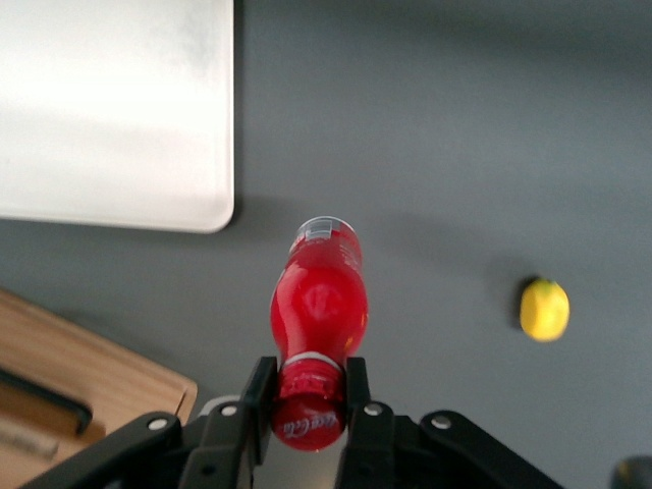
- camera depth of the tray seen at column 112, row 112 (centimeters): 40.3
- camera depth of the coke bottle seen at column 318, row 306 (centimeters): 17.8
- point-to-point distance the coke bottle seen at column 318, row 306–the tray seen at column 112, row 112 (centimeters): 35.5
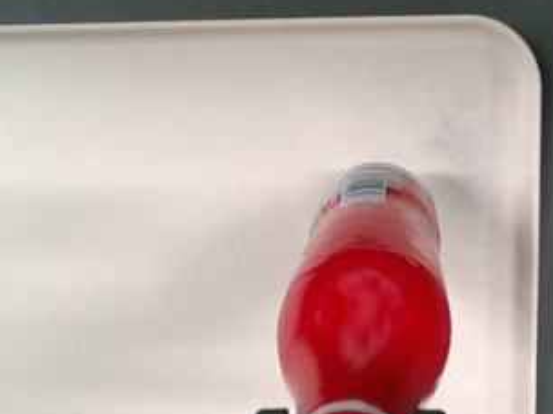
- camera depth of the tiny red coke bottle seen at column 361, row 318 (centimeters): 17.7
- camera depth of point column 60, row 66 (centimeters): 37.1
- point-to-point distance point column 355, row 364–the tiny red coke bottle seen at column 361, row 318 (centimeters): 1.3
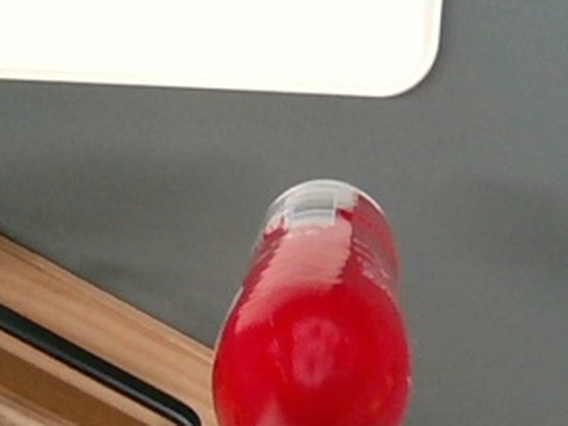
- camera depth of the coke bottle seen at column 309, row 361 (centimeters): 17.7
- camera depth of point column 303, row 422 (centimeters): 16.4
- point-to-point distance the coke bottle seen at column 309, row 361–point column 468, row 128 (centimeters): 35.2
